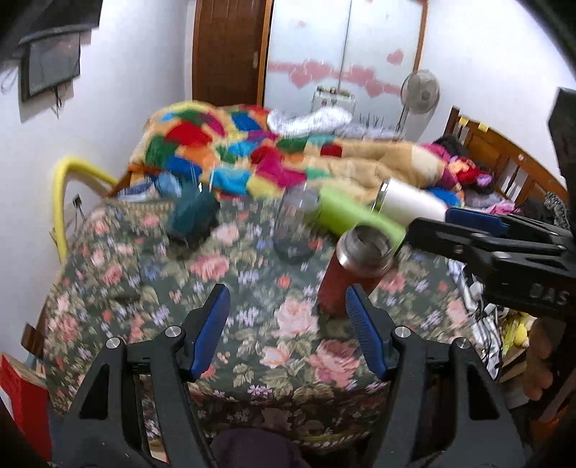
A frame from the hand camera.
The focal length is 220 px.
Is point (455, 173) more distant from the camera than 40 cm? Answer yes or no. yes
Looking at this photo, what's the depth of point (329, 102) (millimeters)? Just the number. 1608
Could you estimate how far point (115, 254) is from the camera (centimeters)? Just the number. 34.3
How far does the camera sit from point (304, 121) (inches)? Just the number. 38.7
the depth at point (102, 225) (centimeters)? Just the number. 38.8
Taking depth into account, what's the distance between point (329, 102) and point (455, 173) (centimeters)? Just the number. 119.7
